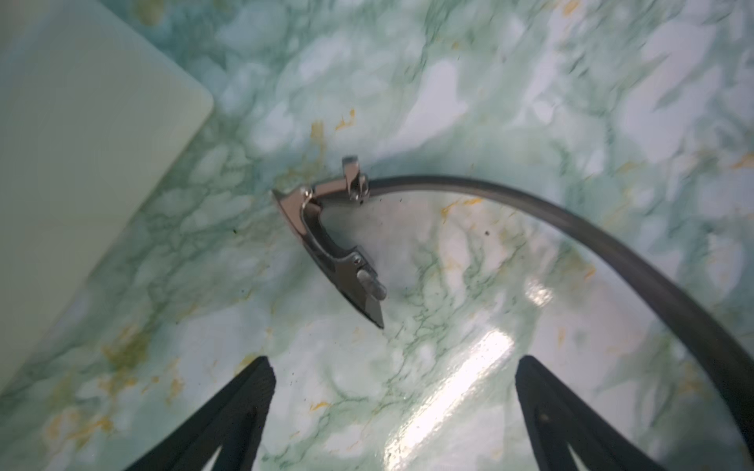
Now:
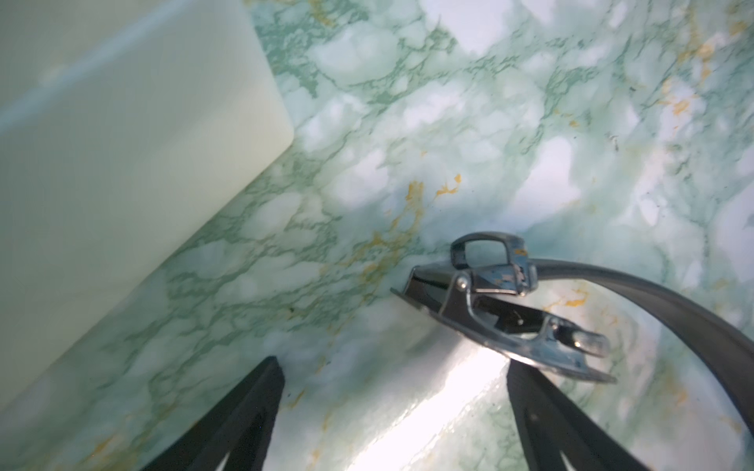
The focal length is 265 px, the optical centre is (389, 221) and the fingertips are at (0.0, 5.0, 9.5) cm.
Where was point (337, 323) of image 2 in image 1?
[270, 237]
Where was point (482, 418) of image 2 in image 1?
[398, 300]
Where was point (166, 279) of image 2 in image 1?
[145, 220]
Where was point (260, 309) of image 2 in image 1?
[212, 233]
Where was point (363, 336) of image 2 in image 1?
[292, 245]
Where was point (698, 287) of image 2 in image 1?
[602, 173]
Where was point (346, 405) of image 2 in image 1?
[286, 295]
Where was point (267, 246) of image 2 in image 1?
[209, 188]
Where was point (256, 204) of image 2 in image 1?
[196, 158]
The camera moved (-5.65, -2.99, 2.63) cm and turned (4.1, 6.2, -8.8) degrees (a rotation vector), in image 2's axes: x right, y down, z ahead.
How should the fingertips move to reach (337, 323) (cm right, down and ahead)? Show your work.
Same point in image 1: (270, 237)
Lens distortion: small
Corrected for the turn = (270, 237) rotated by (-4.1, -6.2, 8.8) degrees = (230, 236)
Disparity in x = 230 - 337 = -107 px
Pixels from centre = 230 - 389 = -159 px
Depth = (focal length * move right - pixels from centre * move ahead) / disparity = (265 * (-5.65) - (-159) * 2.63) / (-107) = (-1497.25 - (-418.17)) / (-107) = -1079.08 / (-107) = 10.1 cm
Right of the camera ≈ -2.0 cm
Down from the camera ≈ 3.6 cm
Offset = (right, down, depth) - fingertips = (-2.0, 3.6, 10.1) - (0.0, 5.0, 9.5) = (-2.0, -1.4, 0.6) cm
Between the fingers? maybe
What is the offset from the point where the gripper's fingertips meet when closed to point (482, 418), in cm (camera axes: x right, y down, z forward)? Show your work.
Same point in image 1: (398, 300)
Lens distortion: small
Corrected for the turn = (398, 300) rotated by (-4.1, -6.2, 8.8) degrees = (355, 320)
Disparity in x = 355 - 482 = -127 px
Pixels from centre = 355 - 389 = -34 px
Depth = (focal length * move right - pixels from centre * move ahead) / disparity = (265 * (-5.65) - (-34) * 2.63) / (-127) = (-1497.25 - (-89.42)) / (-127) = -1407.83 / (-127) = 11.1 cm
Right of the camera ≈ 3.9 cm
Down from the camera ≈ 7.8 cm
Offset = (right, down, depth) - fingertips = (3.9, 7.8, 11.1) - (0.0, 5.0, 9.5) = (3.9, 2.8, 1.6) cm
Between the fingers? no
